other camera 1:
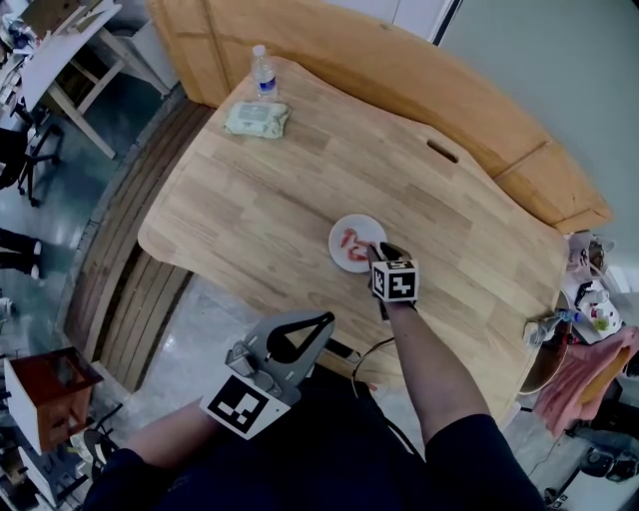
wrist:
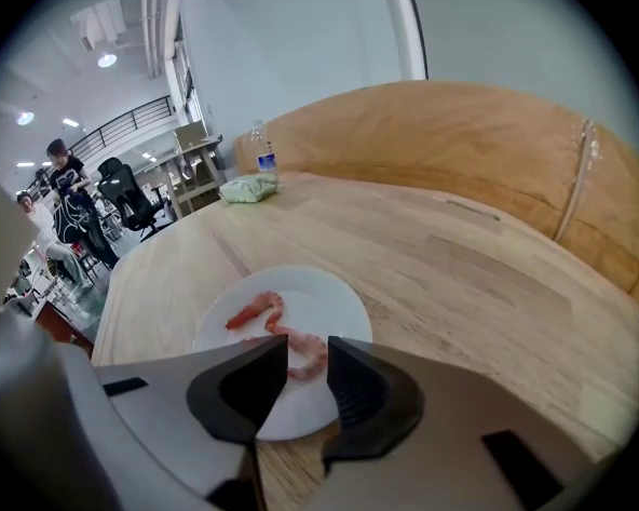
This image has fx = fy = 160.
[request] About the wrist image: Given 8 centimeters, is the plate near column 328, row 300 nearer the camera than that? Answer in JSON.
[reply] {"result": false}
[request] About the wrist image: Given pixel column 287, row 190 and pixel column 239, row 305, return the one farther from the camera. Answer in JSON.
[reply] {"result": "pixel column 287, row 190"}
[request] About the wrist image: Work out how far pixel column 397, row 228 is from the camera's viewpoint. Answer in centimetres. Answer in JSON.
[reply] {"result_cm": 24.9}
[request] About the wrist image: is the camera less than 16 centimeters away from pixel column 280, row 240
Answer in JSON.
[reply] {"result": false}
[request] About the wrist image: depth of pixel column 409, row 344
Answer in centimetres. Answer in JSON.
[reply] {"result_cm": 11.6}
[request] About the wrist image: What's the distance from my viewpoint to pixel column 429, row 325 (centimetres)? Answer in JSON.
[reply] {"result_cm": 12.5}
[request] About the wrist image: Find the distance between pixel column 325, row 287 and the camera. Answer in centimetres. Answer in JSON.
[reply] {"result_cm": 16.7}
